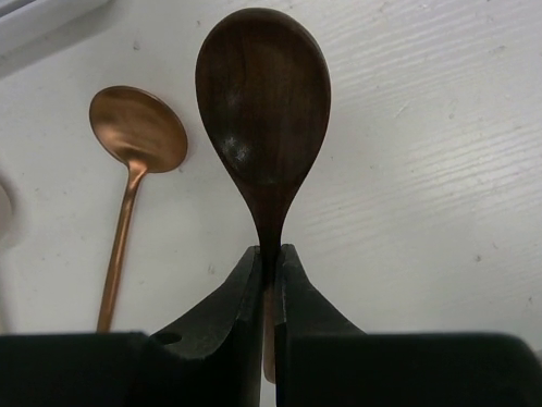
- I want to know how far the dark spoon at column 262, row 98 is from the camera. (Unit: inches) Digits only.
= 4.6
- I want to know how far point column 497, row 183 is from the camera. (Unit: inches) Digits only.
= 8.6
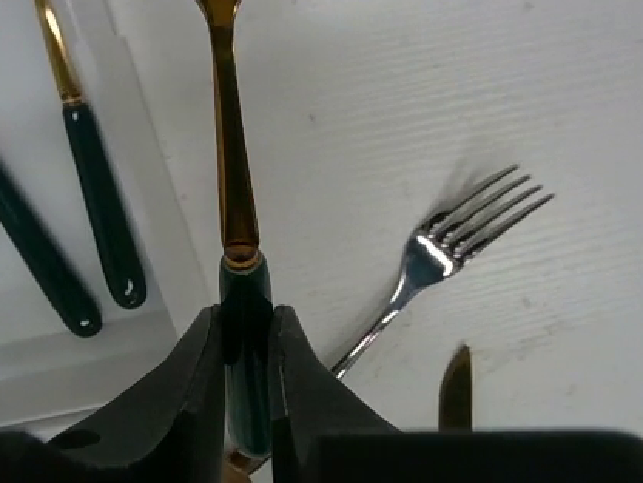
- I want to know how far the gold spoon at column 225, row 82 is from the camera. (Unit: inches) Digits only.
= 5.0
- I want to know how far the white tray at column 170, row 252 is from the camera. (Unit: inches) Digits only.
= 9.7
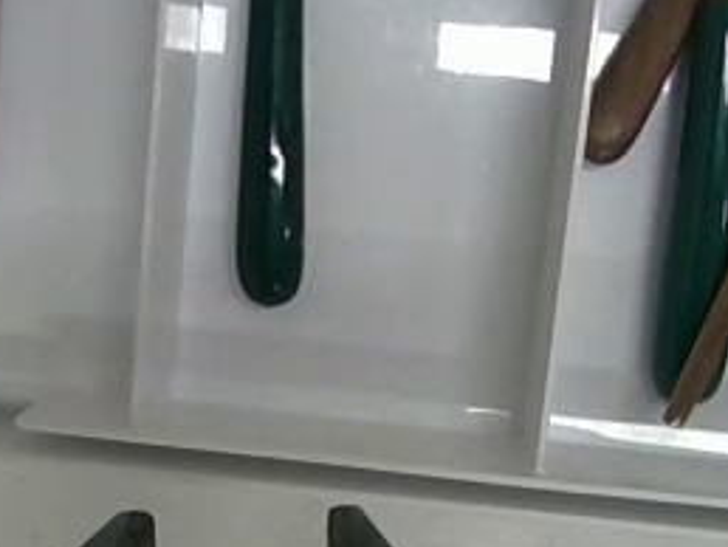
- I want to know how far the tray at column 362, row 432 is from the camera. (Unit: inches) Digits only.
= 9.6
- I want to know how far point column 255, row 492 is from the camera. (Unit: inches) Digits only.
= 10.0
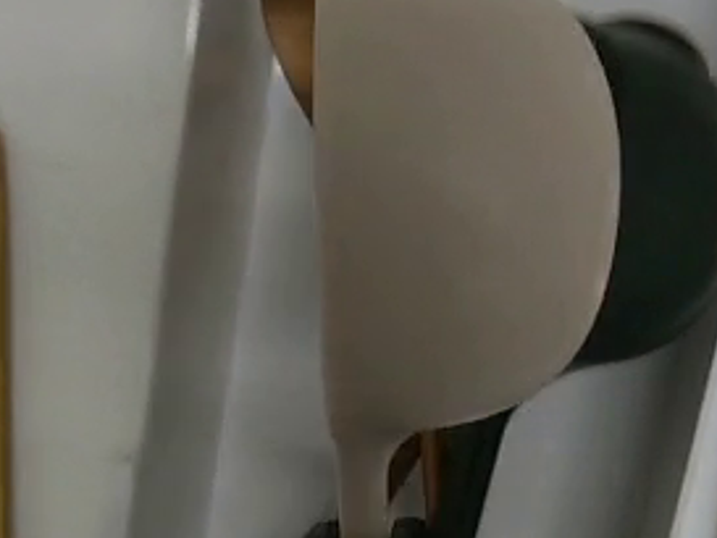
- I want to know how far the black spoon at column 681, row 195 is from the camera. (Unit: inches) Digits only.
= 5.0
- I want to know how far point column 534, row 221 is from the camera. (Unit: inches) Digits only.
= 4.1
